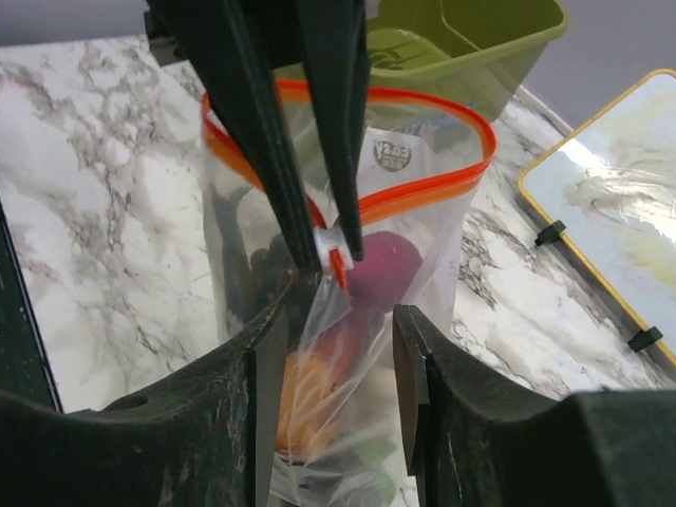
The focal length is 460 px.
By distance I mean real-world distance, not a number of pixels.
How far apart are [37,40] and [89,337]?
45.6 centimetres

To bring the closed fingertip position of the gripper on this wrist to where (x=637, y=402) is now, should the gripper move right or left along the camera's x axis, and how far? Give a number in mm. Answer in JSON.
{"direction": "right", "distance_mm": 21}

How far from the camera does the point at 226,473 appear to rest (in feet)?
0.28

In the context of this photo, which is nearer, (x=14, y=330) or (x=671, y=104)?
(x=14, y=330)

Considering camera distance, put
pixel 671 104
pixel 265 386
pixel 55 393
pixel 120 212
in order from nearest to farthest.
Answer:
pixel 265 386
pixel 55 393
pixel 120 212
pixel 671 104

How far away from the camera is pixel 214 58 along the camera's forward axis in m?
0.11

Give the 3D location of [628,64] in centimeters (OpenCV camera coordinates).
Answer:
(39.9, -25.9, 60.3)

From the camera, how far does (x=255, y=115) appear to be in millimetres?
116

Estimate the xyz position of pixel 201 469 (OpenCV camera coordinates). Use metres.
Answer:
(-0.021, 0.034, 0.072)

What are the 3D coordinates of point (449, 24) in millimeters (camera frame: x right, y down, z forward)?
(167, -343, 677)

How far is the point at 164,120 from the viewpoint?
0.53 metres

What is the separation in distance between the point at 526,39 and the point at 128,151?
436mm

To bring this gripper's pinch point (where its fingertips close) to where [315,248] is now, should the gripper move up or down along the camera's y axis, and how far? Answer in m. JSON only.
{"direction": "up", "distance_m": 0.021}

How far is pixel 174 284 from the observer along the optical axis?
0.41 meters

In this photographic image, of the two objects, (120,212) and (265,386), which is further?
(120,212)

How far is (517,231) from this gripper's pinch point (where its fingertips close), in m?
0.44

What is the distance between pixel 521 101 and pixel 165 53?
0.68 metres

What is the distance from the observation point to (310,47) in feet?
0.36

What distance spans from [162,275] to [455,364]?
373 millimetres

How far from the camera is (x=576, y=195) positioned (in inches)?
20.08

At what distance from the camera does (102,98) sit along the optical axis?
53.8 cm

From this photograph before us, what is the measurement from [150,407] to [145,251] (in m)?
0.39

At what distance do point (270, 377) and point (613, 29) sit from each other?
711 millimetres

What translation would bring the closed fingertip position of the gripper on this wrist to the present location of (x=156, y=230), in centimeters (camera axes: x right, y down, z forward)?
(-17.3, -4.1, 29.5)

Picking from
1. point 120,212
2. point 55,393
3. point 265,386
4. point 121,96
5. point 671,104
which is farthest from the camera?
point 121,96

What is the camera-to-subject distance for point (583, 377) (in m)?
0.43

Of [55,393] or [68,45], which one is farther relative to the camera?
[68,45]
